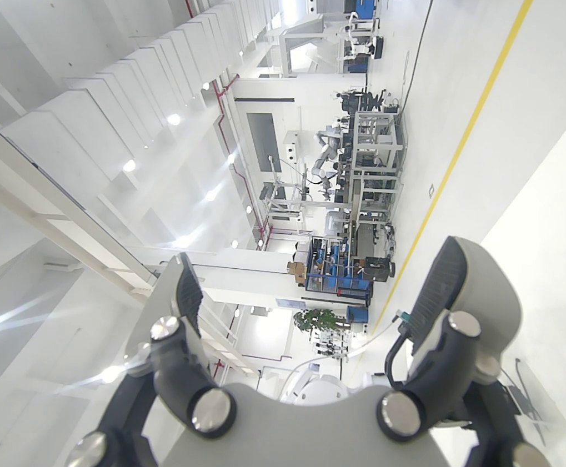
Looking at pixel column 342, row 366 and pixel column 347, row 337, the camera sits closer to pixel column 347, row 337.
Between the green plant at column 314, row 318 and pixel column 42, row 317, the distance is 5.3 m.
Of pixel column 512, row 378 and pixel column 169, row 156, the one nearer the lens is pixel column 512, row 378.
